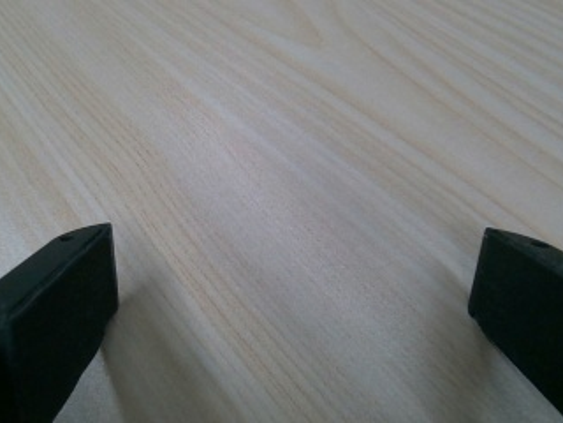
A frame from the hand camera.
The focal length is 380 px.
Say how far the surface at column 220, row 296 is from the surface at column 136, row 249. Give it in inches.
1
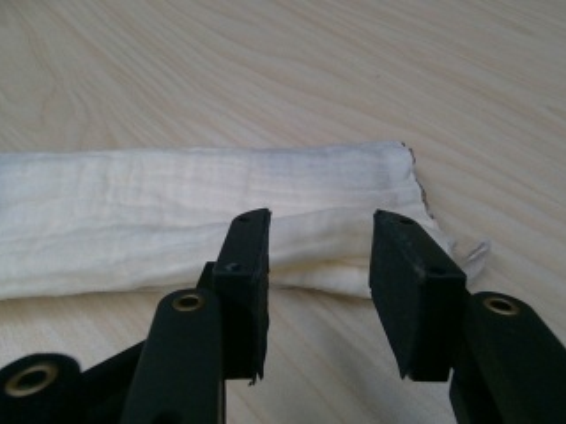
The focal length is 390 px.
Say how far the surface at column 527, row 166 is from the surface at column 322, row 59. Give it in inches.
5
